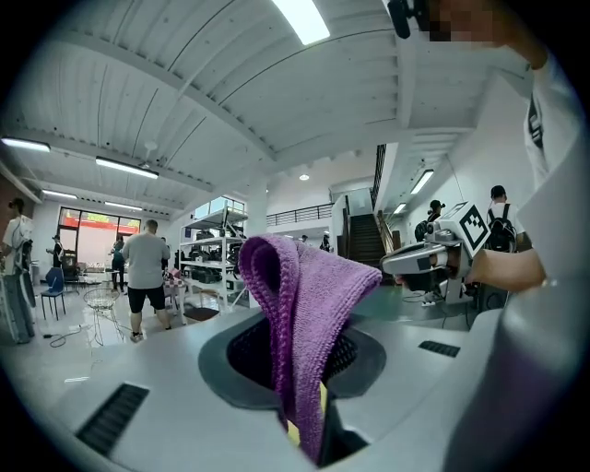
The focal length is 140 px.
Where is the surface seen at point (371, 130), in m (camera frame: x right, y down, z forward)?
(1.107, -1.456, 1.474)

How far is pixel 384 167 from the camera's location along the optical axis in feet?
8.555

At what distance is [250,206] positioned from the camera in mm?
2298

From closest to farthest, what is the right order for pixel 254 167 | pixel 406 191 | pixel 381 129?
1. pixel 381 129
2. pixel 254 167
3. pixel 406 191

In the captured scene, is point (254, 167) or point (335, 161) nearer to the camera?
point (254, 167)

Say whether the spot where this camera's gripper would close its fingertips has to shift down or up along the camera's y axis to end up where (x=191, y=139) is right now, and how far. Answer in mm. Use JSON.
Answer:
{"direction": "up", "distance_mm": 1507}

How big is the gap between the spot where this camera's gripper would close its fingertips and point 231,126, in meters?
1.962

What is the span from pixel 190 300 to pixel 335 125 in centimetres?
416.3

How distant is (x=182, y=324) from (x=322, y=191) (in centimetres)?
814.8

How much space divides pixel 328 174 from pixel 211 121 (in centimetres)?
728.5

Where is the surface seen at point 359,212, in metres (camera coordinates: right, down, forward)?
(3.923, -1.360, 7.405)

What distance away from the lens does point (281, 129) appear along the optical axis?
1672mm

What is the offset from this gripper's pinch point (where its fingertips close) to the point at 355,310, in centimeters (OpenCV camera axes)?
(93.5, 103.9, 168.9)

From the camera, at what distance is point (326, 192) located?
303.71 inches

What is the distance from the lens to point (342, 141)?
1668mm

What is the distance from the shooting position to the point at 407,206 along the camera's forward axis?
14.868 ft

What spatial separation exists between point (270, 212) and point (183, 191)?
19.853 feet

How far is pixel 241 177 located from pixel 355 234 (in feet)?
15.155

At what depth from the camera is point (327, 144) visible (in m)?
1.763

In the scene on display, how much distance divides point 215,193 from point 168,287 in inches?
87.87

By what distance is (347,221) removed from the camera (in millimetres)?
5500

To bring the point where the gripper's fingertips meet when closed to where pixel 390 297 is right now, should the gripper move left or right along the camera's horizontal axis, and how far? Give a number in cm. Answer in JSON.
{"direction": "right", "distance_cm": 175.7}

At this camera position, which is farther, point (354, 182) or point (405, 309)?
point (354, 182)

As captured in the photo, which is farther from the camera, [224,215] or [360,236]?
[360,236]

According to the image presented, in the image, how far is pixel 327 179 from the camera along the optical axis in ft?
24.941

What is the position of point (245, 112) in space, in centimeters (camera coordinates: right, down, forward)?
(-56.3, -152.8, 133.6)

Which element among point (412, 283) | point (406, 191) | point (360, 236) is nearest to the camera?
point (412, 283)
